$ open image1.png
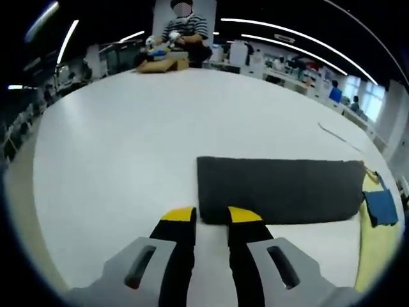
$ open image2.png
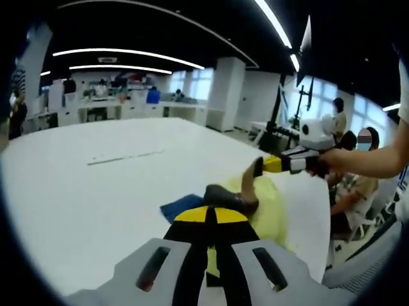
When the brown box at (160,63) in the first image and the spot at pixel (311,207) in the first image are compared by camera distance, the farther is the brown box at (160,63) in the first image.
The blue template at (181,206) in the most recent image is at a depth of 240 mm.
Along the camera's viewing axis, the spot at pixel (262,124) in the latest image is 2107 mm out.
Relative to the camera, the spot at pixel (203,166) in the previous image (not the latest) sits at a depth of 167 mm.
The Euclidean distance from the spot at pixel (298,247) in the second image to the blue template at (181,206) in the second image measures 245 mm.
